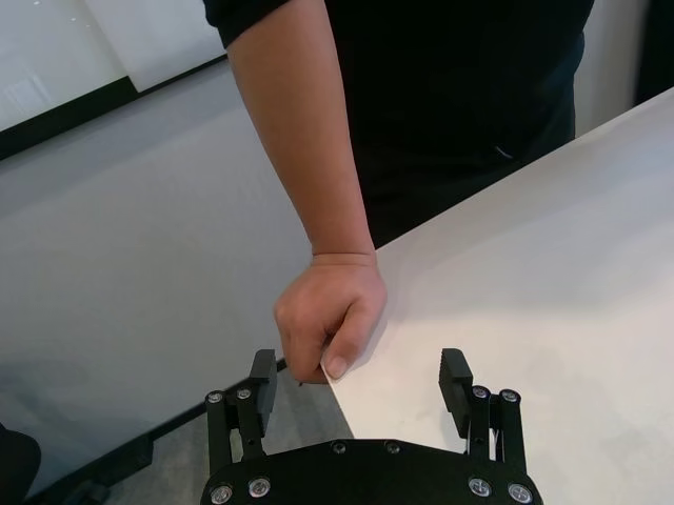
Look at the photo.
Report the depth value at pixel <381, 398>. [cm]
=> Approximately 26.6cm.
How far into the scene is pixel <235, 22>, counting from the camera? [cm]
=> Looks like 28.3cm.
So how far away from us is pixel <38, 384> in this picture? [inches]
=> 49.5in, roughly.
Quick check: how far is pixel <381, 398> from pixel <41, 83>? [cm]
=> Somewhere around 111.3cm.
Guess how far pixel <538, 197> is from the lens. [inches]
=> Close to 15.0in.
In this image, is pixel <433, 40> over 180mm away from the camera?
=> Yes
